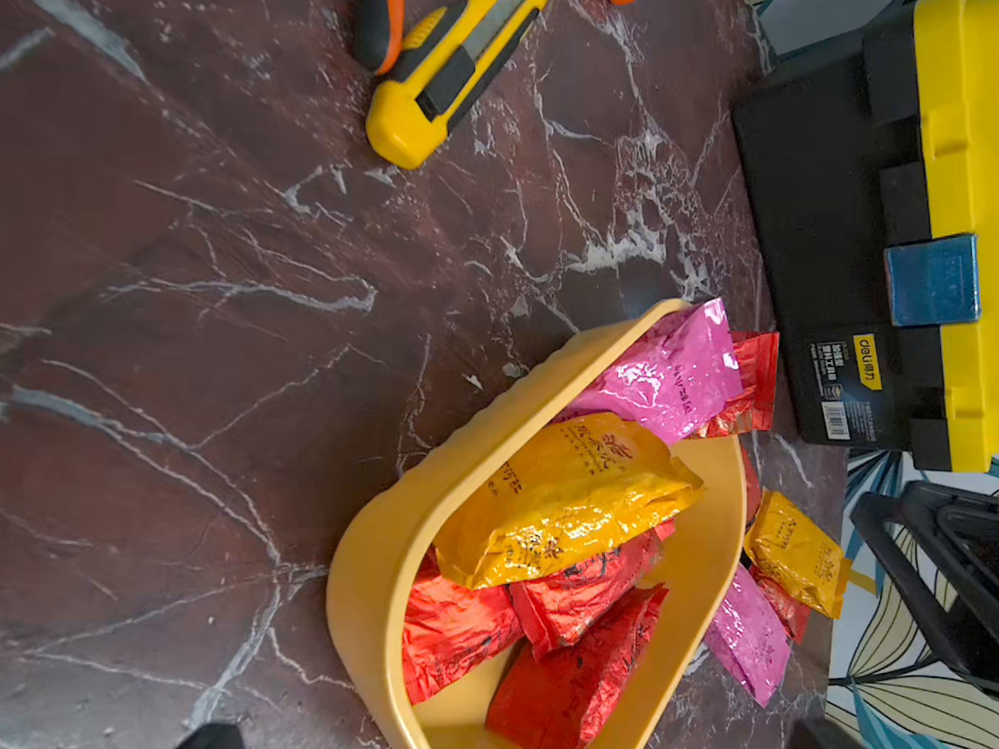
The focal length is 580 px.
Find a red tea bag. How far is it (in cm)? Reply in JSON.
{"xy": [558, 693], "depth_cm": 26.9}
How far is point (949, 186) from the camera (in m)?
0.403
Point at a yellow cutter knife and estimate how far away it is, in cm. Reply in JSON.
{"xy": [461, 43], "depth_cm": 24.8}
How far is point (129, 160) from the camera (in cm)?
17.7
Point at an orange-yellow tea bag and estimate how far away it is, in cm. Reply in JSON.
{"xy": [593, 480], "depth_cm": 22.8}
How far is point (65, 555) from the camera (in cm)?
16.7
